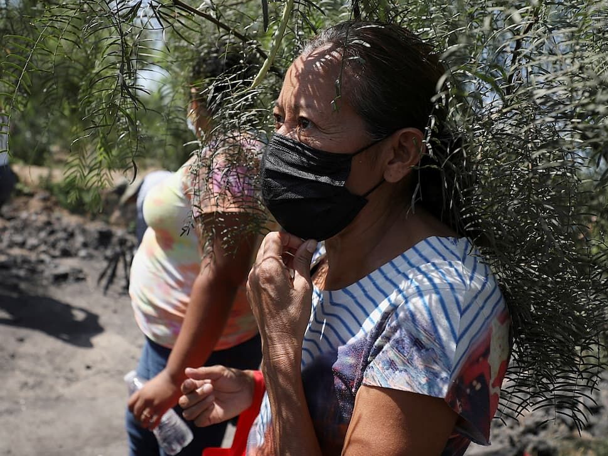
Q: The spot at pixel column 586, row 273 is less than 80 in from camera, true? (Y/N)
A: Y
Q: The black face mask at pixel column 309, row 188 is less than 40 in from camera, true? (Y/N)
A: N
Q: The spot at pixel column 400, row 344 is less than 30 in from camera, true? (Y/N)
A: N
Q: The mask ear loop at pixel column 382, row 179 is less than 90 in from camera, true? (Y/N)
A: Y
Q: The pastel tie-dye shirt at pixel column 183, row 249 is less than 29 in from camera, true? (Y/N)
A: N
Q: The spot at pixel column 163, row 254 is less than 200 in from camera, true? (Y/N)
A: Y
